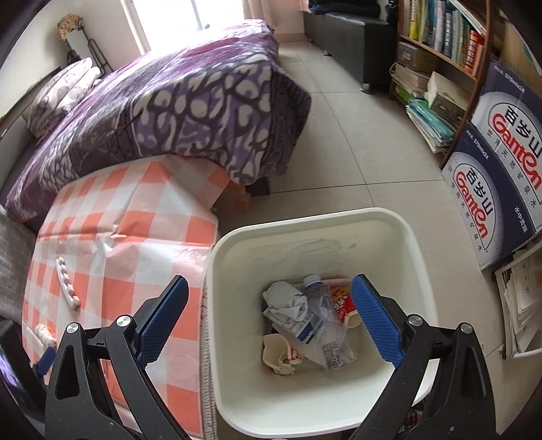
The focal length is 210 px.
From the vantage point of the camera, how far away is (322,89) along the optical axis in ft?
2.813

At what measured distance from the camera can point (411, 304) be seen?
18.2 centimetres

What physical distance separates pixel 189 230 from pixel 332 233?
0.588ft

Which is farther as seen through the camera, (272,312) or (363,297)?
(272,312)

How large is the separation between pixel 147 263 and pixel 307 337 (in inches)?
10.96

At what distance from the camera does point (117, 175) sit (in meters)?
0.320

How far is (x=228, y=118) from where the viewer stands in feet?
0.986

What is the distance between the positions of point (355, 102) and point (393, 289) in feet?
2.802

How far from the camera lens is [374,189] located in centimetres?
53.5

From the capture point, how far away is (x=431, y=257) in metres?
0.414

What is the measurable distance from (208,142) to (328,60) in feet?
4.481

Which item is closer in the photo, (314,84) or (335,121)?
(335,121)

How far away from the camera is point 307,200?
1.790ft

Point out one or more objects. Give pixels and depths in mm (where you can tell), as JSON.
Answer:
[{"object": "crushed plastic bottle", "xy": [325, 324], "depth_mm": 320}, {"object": "purple patterned quilt", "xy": [189, 102], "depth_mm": 299}, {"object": "white trash bin", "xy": [411, 243], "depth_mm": 187}, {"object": "strip", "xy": [66, 282]}, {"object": "red snack wrapper", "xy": [341, 297], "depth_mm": 345}, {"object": "bookshelf", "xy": [439, 44]}]

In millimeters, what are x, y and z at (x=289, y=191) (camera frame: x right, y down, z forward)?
(49, -81, 569)

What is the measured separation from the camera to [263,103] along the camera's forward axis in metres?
0.314

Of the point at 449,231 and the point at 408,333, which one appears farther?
the point at 449,231

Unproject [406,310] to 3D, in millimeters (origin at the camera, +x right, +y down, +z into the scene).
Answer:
(160, 105, 192)
